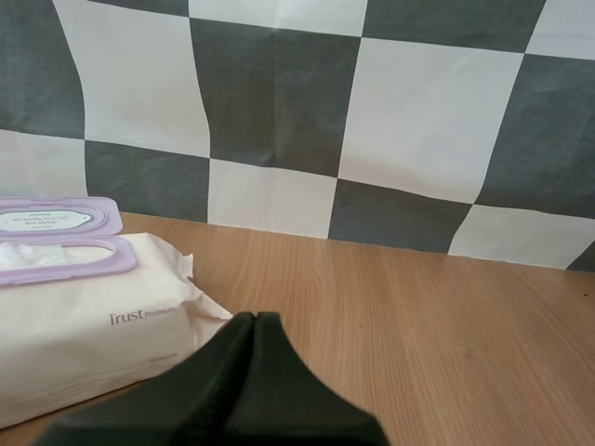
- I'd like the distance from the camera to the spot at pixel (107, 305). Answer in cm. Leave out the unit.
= 22.4
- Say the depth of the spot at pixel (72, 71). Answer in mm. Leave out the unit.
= 393
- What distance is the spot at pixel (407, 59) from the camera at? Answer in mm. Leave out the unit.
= 337
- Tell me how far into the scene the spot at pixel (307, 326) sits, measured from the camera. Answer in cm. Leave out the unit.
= 32.7
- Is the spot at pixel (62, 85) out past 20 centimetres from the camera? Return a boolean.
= True
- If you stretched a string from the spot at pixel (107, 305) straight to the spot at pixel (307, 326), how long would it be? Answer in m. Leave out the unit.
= 0.169
